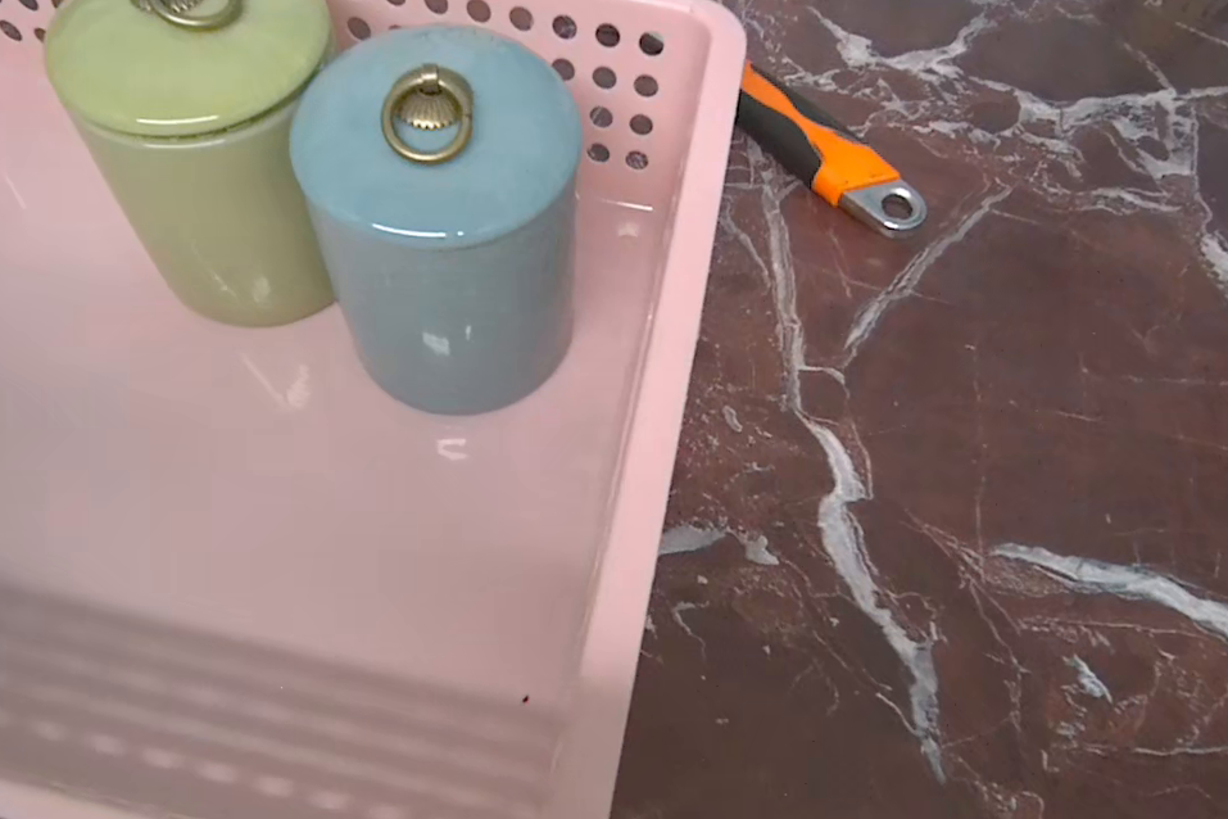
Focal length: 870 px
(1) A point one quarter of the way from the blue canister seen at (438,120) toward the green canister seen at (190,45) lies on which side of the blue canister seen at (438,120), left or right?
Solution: left
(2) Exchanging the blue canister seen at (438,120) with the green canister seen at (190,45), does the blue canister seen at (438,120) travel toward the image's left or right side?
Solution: left
